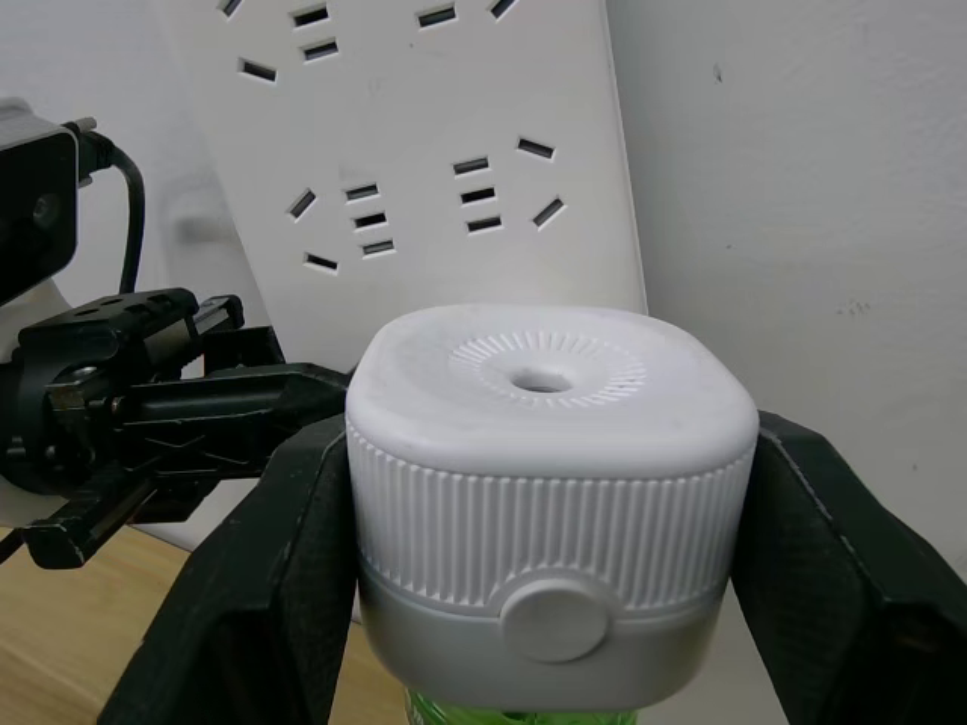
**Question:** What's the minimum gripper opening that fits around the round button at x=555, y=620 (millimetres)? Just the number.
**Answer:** 13

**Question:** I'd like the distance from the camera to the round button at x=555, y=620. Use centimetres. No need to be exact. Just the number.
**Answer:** 7

